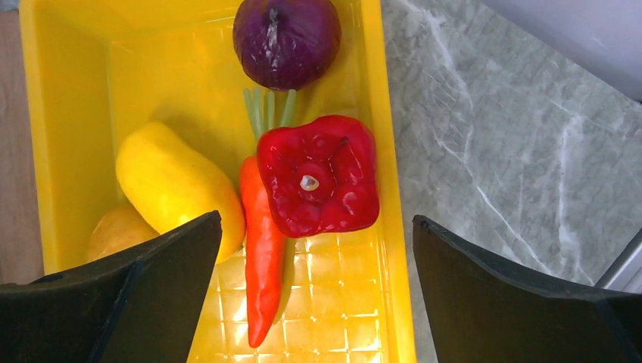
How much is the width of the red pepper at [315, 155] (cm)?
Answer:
6.3 cm.
